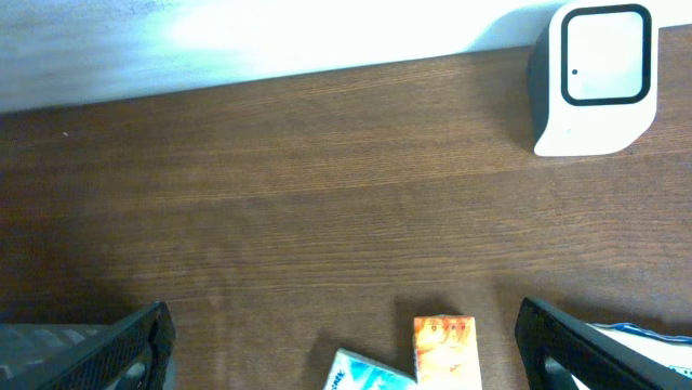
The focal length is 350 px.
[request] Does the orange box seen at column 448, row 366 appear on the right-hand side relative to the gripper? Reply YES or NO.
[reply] YES
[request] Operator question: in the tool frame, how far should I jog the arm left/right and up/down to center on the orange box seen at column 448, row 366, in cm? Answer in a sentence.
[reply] It's 8.7 centimeters right and 19.1 centimeters down in the gripper's frame.
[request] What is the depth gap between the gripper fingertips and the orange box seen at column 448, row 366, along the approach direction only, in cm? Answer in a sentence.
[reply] The remaining forward travel before the fingers are even with the orange box seen at column 448, row 366 is 13.4 centimeters.
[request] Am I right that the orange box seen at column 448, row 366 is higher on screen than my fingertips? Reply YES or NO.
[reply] NO.
